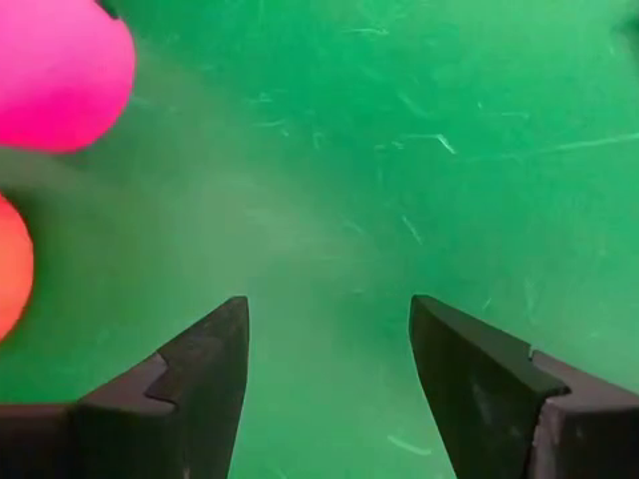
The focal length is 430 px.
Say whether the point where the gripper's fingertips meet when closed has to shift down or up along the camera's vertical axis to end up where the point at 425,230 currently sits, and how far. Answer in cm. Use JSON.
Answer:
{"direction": "up", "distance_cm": 2.4}

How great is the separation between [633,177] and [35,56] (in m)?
0.29

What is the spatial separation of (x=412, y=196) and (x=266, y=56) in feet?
0.40

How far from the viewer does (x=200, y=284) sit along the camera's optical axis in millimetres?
259

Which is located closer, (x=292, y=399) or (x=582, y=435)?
(x=582, y=435)

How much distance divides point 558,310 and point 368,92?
6.06 inches

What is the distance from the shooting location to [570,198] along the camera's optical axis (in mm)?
225

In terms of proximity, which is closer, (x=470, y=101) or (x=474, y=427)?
(x=474, y=427)

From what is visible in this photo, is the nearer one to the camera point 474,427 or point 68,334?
point 474,427

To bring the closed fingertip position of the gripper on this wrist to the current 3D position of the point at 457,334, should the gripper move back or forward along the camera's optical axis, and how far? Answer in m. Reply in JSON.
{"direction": "back", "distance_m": 0.027}

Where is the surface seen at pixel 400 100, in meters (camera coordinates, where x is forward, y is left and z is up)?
(0.245, -0.045, 0.078)

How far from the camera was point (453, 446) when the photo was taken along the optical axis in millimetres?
87

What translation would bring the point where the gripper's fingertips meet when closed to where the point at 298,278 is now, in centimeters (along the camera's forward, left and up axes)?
(13.9, 1.7, -0.4)

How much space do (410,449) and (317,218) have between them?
134 millimetres

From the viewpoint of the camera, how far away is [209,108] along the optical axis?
26.7 centimetres

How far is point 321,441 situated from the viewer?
239mm

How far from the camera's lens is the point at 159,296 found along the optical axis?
0.26 meters

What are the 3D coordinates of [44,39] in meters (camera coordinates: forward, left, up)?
(0.191, 0.127, 0.092)

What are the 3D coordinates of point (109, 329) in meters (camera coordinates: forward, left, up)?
(0.268, 0.134, -0.058)

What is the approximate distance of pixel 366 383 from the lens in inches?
9.31

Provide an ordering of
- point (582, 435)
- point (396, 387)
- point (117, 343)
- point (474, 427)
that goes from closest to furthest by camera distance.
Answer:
point (582, 435)
point (474, 427)
point (396, 387)
point (117, 343)

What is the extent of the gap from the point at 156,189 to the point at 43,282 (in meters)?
0.10

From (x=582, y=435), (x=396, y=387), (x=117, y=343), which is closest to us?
(x=582, y=435)

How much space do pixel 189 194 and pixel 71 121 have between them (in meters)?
0.08

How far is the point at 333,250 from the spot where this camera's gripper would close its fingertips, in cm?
13.7

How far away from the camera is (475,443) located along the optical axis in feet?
0.26

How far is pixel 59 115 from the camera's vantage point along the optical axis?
232mm
